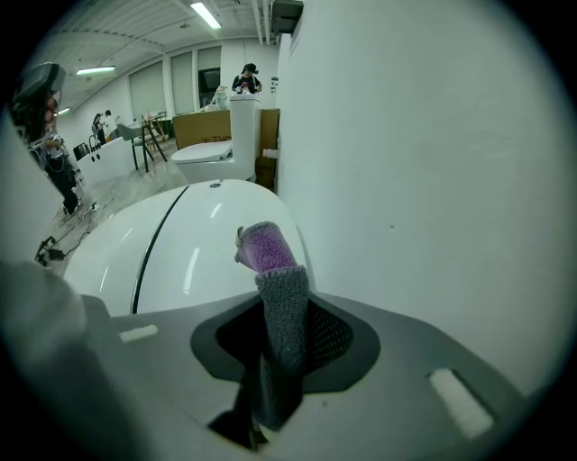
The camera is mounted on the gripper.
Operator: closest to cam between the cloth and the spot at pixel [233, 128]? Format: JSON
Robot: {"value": "cloth"}
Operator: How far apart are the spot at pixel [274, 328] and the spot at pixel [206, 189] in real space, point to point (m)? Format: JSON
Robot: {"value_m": 0.259}
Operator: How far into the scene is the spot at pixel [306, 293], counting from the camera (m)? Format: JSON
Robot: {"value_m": 0.081}
